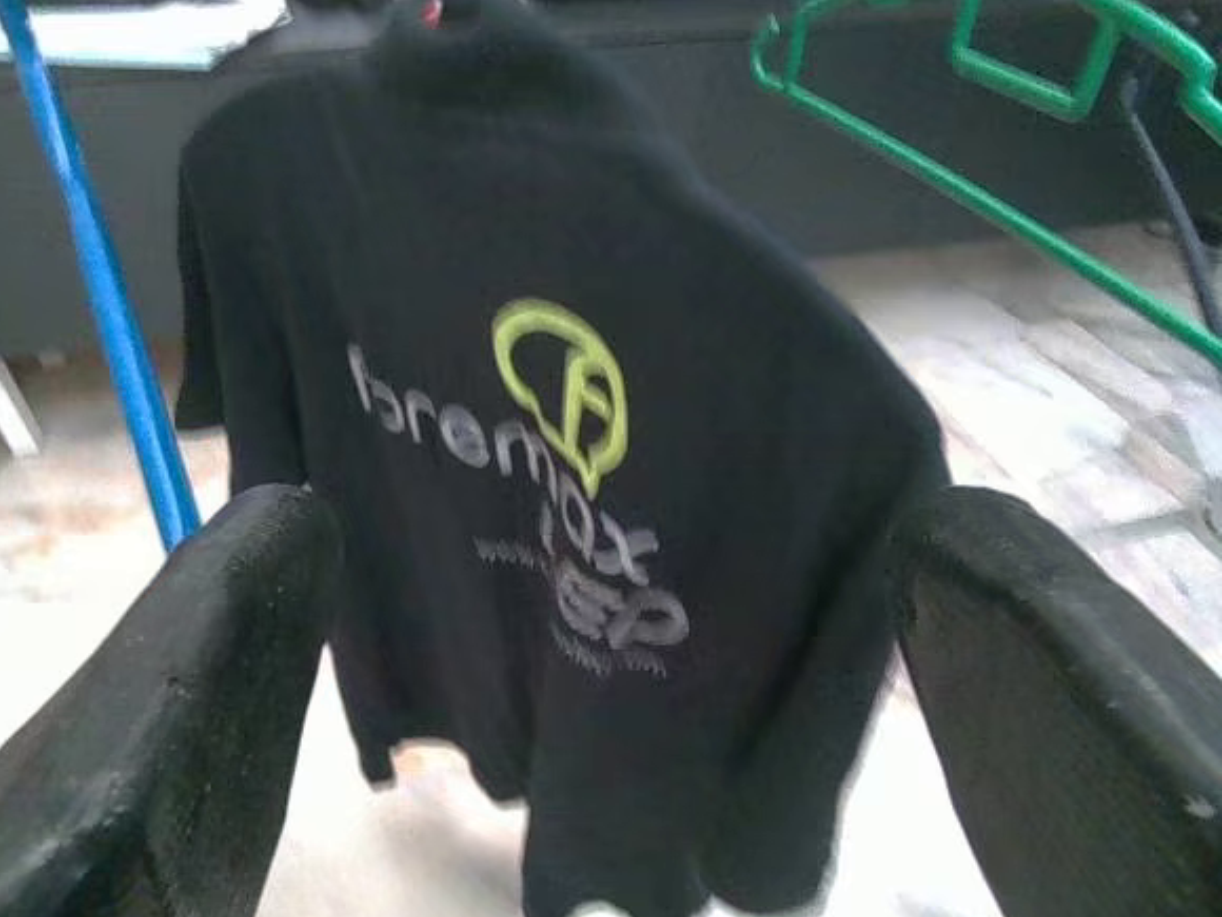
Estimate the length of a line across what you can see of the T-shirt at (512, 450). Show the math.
Actual size ≈ 39.2 cm
Opposite edges: (193, 131), (849, 787)
Size in pixels = √((849 − 193)² + (787 − 131)²) = 928 px
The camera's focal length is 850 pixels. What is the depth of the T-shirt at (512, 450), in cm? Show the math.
Depth = focal length × actual size ÷ size in pixels = 850 × 39.2 ÷ 928 = 35.9 cm
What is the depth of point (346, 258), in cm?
35.3
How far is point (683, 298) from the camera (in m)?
0.25
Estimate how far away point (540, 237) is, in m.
0.27
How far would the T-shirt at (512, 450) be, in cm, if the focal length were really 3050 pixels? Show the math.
Depth = focal length × actual size ÷ size in pixels = 3050 × 39.2 ÷ 928 = 128.8 cm
